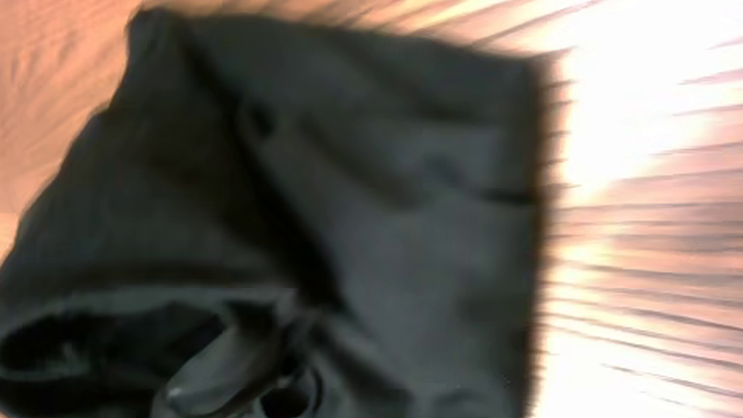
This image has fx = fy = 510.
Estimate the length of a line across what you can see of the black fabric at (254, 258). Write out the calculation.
True size: about 18.6 cm
Opposite edges: (25, 215), (531, 312)
Apparent size = sqrt((531 - 25)^2 + (312 - 215)^2) = 515 px
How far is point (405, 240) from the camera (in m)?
0.185
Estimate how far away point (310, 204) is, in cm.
19.9
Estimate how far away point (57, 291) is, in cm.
15.8
